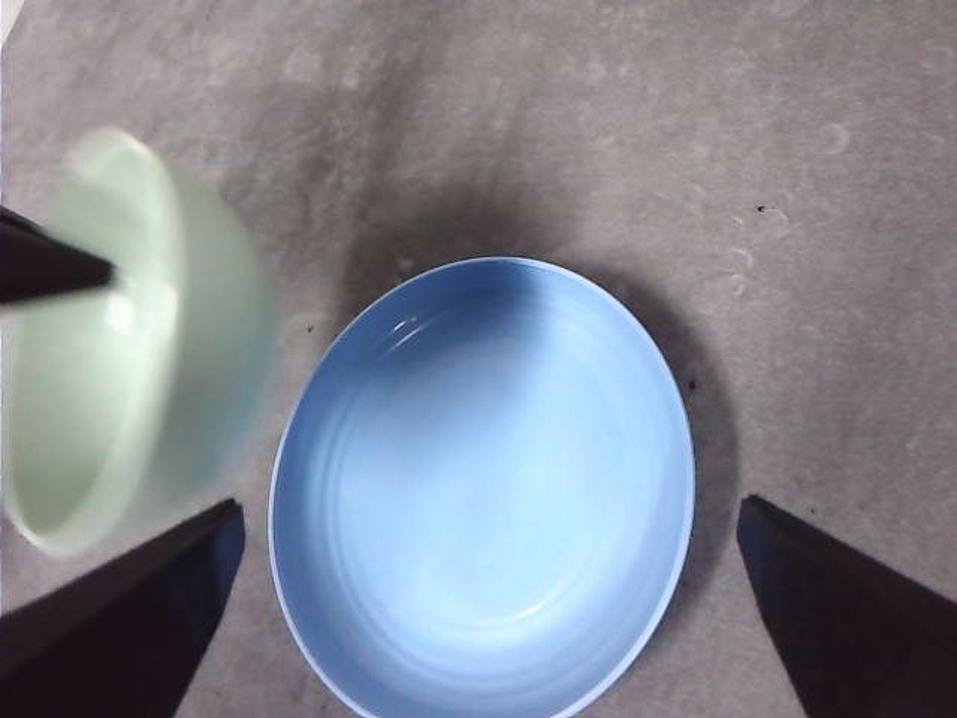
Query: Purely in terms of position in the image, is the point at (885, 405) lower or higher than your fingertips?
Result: Higher.
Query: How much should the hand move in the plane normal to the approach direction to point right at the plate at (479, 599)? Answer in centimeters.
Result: Left 0.5 cm / down 13.0 cm.
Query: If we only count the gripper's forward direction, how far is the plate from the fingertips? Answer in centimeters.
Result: Around 12.9 cm.
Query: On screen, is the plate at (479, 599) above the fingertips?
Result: No.
